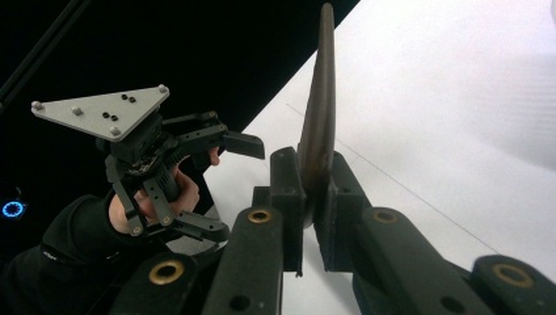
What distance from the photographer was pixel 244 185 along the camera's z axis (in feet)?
1.442

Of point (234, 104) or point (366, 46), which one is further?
point (234, 104)

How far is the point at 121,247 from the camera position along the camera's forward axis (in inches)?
13.12

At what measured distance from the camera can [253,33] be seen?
3.605 feet

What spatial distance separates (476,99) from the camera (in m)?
0.267

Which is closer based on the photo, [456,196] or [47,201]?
[456,196]

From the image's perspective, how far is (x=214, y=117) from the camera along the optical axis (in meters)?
0.297

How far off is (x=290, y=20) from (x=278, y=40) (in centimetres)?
8.8

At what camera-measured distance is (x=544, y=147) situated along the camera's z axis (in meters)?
0.212

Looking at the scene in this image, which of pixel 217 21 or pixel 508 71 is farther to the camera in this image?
pixel 217 21

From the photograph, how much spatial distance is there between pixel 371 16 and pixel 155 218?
1.428 feet

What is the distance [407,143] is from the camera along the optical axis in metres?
0.292

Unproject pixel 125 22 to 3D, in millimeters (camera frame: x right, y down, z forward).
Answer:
(-505, -445, 938)

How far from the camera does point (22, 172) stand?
999 mm

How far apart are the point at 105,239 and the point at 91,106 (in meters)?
0.172

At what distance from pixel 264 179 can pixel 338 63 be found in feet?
0.709

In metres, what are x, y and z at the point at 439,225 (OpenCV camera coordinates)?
(0.132, 0.055, 0.231)
